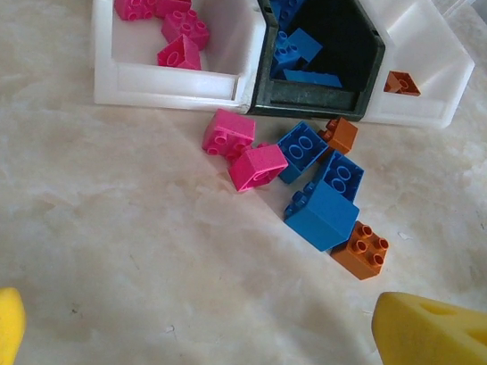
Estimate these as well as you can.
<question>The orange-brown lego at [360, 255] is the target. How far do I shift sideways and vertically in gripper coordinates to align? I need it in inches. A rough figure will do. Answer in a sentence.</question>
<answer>The in-plane displacement from the gripper axis to the orange-brown lego at [360, 255] amounts to 5 inches right and 4 inches down.</answer>
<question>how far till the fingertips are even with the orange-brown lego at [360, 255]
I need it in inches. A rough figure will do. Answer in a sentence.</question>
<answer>The along-axis distance from the fingertips to the orange-brown lego at [360, 255] works out to 6 inches.</answer>
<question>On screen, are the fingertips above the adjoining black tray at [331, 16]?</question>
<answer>No.</answer>
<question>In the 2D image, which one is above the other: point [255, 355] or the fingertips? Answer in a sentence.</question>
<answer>In the 2D image, the fingertips are above point [255, 355].</answer>
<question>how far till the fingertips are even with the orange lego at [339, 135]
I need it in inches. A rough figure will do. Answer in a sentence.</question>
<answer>The along-axis distance from the fingertips to the orange lego at [339, 135] works out to 9 inches.</answer>
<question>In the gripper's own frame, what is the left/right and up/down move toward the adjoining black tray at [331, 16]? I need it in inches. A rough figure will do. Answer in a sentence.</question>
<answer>The alignment correction needed for the adjoining black tray at [331, 16] in the gripper's own frame is 5 inches right and 3 inches up.</answer>
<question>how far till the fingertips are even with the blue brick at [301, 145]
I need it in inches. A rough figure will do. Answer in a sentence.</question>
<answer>The along-axis distance from the fingertips to the blue brick at [301, 145] works out to 8 inches.</answer>
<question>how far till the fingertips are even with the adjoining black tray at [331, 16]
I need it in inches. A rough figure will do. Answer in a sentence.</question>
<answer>The along-axis distance from the fingertips to the adjoining black tray at [331, 16] works out to 12 inches.</answer>
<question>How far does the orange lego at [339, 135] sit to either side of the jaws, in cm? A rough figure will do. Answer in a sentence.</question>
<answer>I need to move sideways to line up with the orange lego at [339, 135], and the move is 12 centimetres right.</answer>
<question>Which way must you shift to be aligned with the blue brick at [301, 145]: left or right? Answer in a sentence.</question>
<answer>Relative to my fingers, the blue brick at [301, 145] is on my right.</answer>
